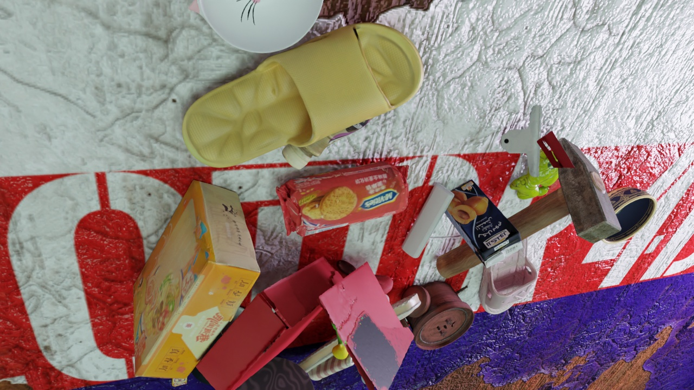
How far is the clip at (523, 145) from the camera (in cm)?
70.8
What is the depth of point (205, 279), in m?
0.567
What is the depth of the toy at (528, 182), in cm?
78.9
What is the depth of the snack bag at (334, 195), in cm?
65.5
